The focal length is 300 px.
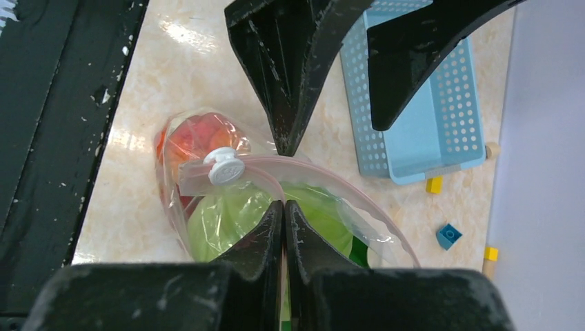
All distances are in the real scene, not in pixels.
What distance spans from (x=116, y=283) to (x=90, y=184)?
38.0 cm

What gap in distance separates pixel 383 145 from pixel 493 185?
378 millimetres

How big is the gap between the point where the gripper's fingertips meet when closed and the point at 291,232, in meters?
0.045

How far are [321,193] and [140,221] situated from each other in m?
0.290

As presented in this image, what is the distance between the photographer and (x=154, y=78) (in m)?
0.377

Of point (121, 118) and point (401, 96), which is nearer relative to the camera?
point (401, 96)

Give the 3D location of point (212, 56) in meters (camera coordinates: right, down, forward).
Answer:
(-0.110, -0.152, 0.406)

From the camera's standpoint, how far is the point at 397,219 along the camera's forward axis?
524 mm

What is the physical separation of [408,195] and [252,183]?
17.29 inches

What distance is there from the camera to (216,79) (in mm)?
408

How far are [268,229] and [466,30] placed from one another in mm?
166

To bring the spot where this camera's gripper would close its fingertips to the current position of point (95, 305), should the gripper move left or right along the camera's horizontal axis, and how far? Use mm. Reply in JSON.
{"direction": "left", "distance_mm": 16}

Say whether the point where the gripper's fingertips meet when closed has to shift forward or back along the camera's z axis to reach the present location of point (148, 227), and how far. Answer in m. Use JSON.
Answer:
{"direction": "forward", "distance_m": 0.219}

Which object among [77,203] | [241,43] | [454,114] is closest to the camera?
[241,43]

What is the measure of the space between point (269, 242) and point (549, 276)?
0.674 m

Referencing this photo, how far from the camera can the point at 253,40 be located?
16.2 cm

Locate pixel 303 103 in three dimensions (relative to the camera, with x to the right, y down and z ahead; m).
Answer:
(0.006, -0.033, 0.152)

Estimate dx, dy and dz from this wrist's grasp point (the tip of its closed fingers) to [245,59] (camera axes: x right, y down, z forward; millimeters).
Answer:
(-22, -80, 16)

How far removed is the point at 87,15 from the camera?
34.6cm

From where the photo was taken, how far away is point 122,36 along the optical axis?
0.362m

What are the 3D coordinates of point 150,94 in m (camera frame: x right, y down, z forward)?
(-0.180, -0.092, 0.374)

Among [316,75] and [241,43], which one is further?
[241,43]

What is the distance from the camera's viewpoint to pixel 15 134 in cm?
31.4

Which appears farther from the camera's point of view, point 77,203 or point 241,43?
point 77,203

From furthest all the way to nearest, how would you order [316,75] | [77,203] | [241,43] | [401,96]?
1. [77,203]
2. [401,96]
3. [241,43]
4. [316,75]

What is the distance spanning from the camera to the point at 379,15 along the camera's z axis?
20.10 inches

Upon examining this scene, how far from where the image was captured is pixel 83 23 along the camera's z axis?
0.344 meters
